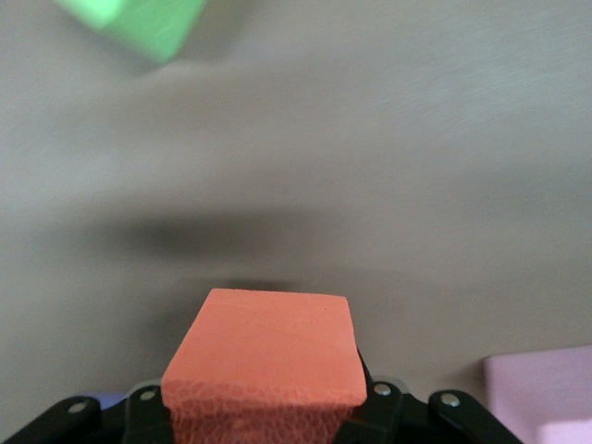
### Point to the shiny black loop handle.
I can't answer that: there isn't a shiny black loop handle in the photo.

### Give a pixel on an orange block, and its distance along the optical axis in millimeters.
x=263, y=356, 112 millimeters

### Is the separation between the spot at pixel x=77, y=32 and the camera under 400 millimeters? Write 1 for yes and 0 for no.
1

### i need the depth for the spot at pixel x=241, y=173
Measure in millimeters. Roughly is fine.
Relative to the camera, the spot at pixel x=241, y=173 sits at a depth of 219 millimeters.

